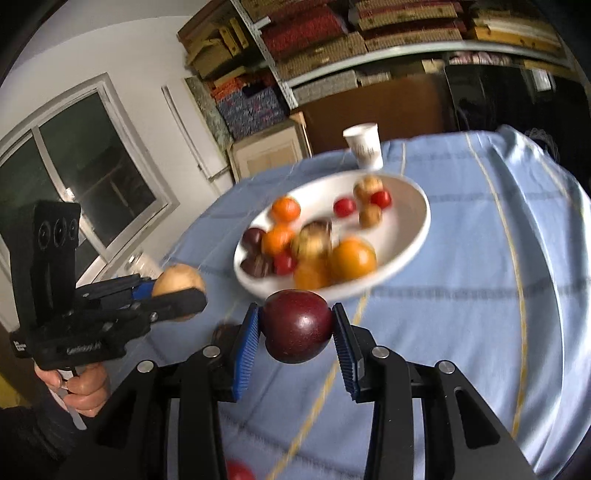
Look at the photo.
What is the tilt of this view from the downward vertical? 58 deg
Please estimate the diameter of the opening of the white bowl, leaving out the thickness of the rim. 243 millimeters
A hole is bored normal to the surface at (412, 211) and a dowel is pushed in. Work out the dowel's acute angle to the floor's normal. 42 deg
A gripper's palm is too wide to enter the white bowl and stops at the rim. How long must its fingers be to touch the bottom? 36 millimeters
